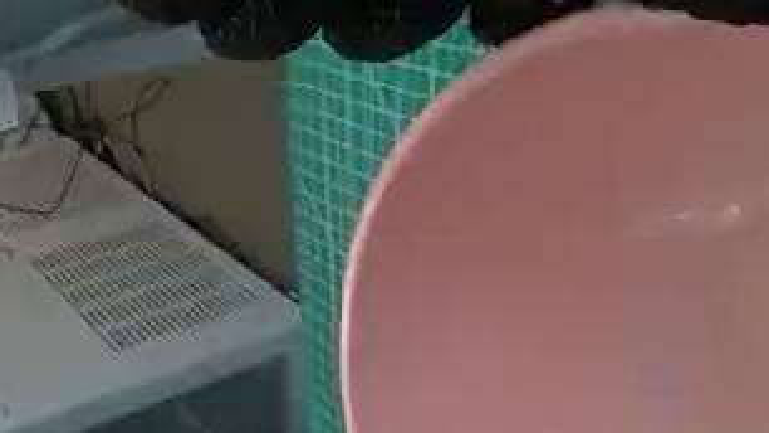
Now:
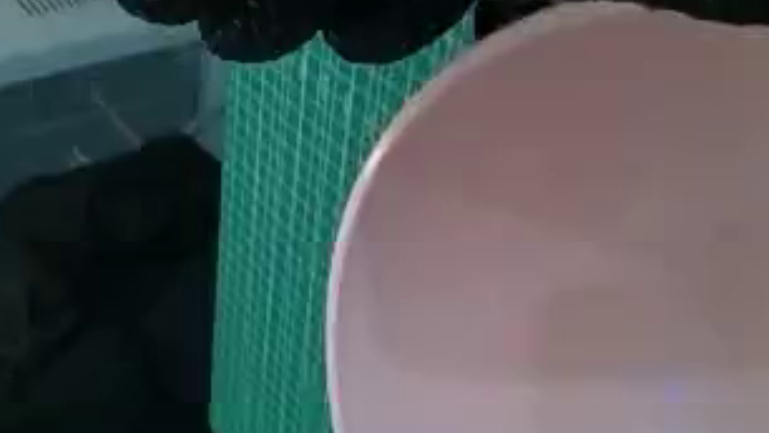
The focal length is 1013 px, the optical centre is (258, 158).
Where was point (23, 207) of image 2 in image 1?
out of view
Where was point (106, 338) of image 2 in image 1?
out of view
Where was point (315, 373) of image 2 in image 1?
out of view
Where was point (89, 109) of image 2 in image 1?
out of view
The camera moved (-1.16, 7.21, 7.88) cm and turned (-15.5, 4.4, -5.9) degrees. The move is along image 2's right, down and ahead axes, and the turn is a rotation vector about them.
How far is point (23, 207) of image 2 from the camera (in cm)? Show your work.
Match in image 1: out of view, so can't triangulate
Estimated depth ≈ 139.5 cm
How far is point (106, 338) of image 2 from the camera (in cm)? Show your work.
Match in image 1: out of view, so can't triangulate
Estimated depth ≈ 119.6 cm
